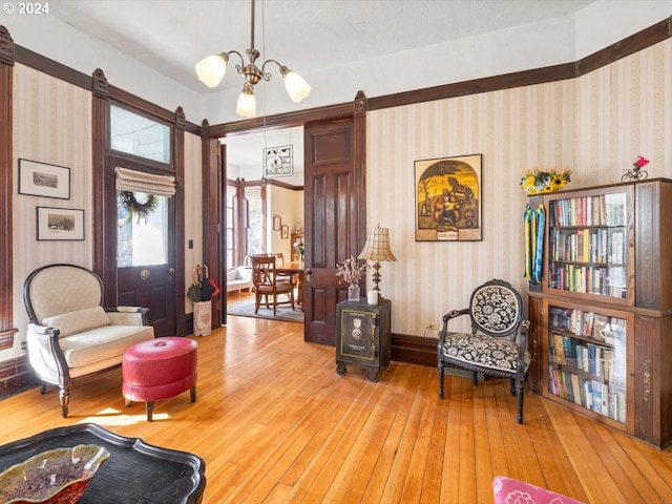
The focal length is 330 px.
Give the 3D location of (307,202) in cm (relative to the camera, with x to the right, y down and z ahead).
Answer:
(-38, -65, 432)

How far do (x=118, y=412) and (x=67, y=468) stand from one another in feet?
5.48

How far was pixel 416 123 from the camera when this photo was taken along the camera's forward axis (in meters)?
3.64

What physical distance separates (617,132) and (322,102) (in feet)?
9.79

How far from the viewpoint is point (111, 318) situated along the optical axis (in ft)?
10.7

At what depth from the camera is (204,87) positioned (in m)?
4.68

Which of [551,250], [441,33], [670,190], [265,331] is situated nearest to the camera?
[670,190]

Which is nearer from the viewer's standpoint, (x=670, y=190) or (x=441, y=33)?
(x=670, y=190)

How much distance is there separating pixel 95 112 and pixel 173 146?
1.01 m

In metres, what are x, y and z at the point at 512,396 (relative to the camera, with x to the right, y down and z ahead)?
(1.53, 1.25, 2.85)

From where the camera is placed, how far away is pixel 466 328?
3.43 m

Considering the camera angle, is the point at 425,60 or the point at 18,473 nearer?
the point at 18,473

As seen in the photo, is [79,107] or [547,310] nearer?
[547,310]

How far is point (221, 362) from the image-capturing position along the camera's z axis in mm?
3660

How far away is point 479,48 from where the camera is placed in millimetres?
3385

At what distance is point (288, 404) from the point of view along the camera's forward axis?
2.72 m

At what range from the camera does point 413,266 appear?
368 centimetres

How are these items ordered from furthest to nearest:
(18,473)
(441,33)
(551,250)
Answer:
1. (441,33)
2. (551,250)
3. (18,473)

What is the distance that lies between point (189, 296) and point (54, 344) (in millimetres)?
2118

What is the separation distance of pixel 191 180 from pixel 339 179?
7.24ft

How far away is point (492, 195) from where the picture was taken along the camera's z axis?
131 inches

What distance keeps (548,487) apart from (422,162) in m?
2.90

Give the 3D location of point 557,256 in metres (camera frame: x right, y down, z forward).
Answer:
(1.86, 0.04, 2.77)
